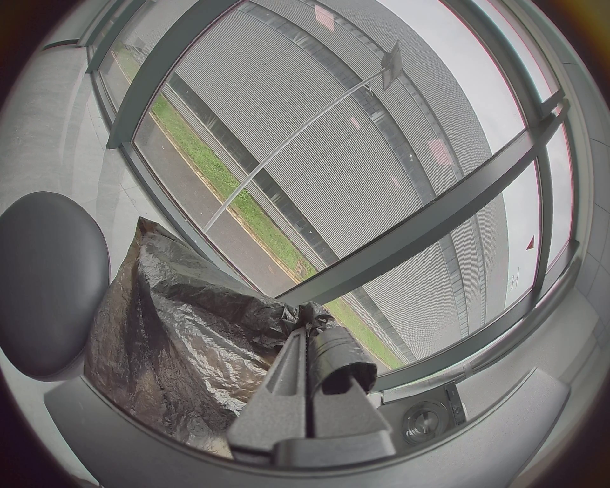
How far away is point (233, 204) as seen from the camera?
69.3cm

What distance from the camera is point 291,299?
0.813 metres

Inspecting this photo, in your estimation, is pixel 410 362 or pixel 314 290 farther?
pixel 410 362

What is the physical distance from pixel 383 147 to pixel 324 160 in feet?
0.748

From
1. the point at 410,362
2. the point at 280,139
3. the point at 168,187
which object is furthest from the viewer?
the point at 410,362

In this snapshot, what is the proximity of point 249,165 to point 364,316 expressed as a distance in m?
0.935

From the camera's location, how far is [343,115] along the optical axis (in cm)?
49.0

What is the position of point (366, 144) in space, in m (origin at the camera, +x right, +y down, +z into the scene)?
(0.218, -0.359, 0.514)

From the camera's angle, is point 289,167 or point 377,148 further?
point 289,167

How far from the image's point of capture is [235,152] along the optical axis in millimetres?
633

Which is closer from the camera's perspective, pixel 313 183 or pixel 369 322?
pixel 313 183

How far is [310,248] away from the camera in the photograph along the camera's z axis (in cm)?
80.3

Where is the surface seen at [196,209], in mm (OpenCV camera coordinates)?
(-584, -189, 783)

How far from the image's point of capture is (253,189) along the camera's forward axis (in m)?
0.673

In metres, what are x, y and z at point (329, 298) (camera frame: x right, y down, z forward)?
(0.111, 0.239, 0.711)

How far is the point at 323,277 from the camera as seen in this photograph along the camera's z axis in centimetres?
78.2

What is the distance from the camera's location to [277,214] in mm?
733

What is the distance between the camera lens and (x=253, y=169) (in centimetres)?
65.8

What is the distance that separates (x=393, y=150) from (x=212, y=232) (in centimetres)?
93.0

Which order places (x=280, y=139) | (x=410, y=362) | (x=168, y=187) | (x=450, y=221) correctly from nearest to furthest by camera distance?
(x=450, y=221)
(x=280, y=139)
(x=168, y=187)
(x=410, y=362)

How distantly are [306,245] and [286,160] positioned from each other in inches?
15.49

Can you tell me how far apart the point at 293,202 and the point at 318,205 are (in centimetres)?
11.4

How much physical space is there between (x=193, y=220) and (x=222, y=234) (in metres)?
0.198
